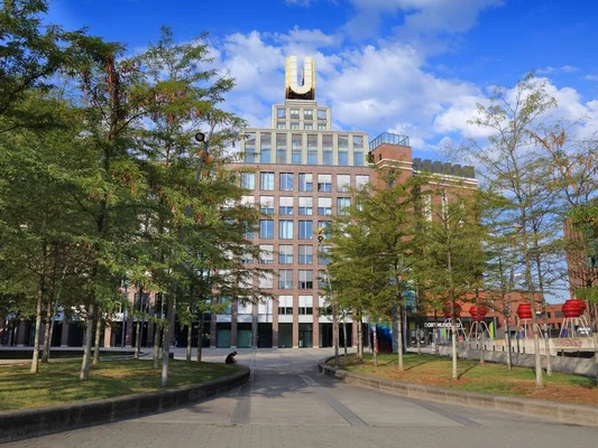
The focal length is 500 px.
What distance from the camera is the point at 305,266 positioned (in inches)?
2583

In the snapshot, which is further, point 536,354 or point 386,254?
point 386,254

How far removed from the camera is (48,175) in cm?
1031

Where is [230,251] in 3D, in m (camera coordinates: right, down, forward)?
(-3.39, 1.36, 24.79)

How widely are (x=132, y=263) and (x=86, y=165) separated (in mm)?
3632

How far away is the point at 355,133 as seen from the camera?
73.2m

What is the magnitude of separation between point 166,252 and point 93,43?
213 inches

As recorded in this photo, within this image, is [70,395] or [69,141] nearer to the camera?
[70,395]

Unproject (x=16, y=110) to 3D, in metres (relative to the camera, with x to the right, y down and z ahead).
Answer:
(-6.18, -2.49, 11.02)

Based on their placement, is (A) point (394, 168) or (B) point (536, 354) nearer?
(B) point (536, 354)

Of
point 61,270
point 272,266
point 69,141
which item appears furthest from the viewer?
point 272,266

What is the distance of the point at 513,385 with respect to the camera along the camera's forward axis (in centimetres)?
1519

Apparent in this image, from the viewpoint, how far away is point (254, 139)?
70834mm

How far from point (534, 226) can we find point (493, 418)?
23.1ft

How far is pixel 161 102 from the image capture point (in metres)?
13.5

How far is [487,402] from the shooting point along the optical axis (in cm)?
1292

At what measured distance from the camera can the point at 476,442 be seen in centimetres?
863

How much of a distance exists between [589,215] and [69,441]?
11.2m

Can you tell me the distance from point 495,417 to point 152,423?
7.68 metres

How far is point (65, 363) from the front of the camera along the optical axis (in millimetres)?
20558

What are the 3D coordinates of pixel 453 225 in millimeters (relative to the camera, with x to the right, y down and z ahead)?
(5910, 63, 19006)

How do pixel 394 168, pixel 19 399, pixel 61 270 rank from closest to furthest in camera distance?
pixel 19 399 < pixel 61 270 < pixel 394 168

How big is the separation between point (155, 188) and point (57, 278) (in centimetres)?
416
